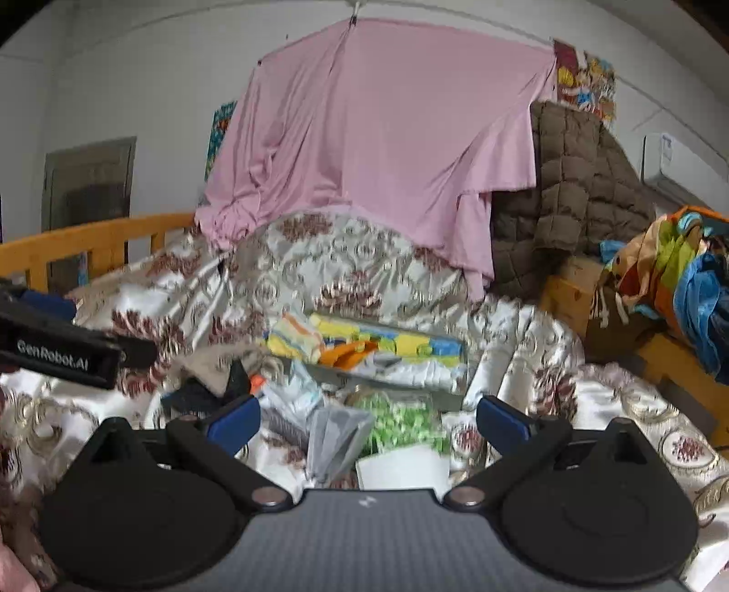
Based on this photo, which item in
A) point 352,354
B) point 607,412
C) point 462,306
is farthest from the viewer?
point 462,306

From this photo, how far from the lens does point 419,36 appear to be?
107.5cm

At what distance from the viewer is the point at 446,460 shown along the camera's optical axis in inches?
13.25

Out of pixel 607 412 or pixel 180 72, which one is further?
pixel 180 72

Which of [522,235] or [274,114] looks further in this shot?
[274,114]

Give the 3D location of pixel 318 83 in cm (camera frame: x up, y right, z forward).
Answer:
(96.5, -21.1, 115.2)

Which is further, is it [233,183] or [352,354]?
[233,183]

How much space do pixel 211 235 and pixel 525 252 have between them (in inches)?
36.60

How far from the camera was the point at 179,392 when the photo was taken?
13.74 inches

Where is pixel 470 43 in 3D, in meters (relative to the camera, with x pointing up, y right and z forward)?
(1.184, 0.439, 1.063)

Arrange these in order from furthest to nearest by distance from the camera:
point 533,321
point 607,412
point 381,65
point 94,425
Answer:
point 381,65 → point 533,321 → point 607,412 → point 94,425

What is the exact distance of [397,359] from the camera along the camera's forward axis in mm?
584

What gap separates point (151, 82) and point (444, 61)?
1446mm

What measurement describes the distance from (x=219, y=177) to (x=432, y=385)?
1246mm

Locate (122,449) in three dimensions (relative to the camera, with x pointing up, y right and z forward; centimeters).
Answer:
(-3.4, -6.3, 6.4)

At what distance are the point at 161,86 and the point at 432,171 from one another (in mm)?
1435

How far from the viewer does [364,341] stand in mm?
584

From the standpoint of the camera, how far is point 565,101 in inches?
43.39

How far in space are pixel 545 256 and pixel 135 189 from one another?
1837mm

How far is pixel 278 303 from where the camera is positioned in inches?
30.38

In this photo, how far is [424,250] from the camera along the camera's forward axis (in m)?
0.974

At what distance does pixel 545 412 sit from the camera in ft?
1.499

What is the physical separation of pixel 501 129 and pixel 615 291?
71.3 centimetres
